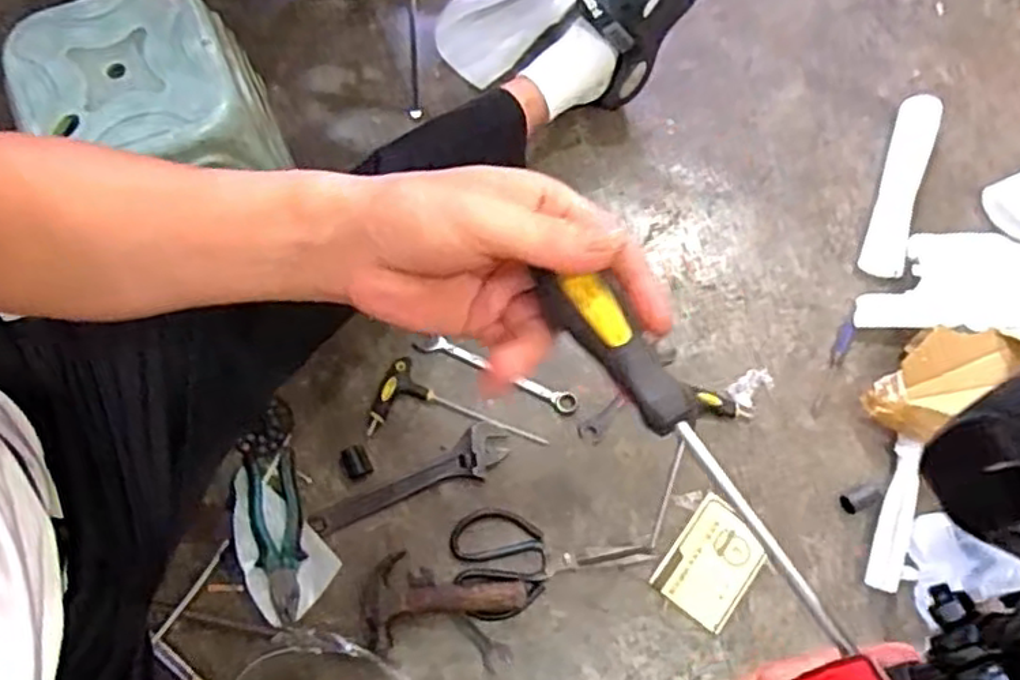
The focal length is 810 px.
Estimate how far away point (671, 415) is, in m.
0.328
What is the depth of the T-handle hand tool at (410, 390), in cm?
94.7
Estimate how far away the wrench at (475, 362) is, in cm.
97.3
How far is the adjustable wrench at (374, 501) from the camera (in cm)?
93.2
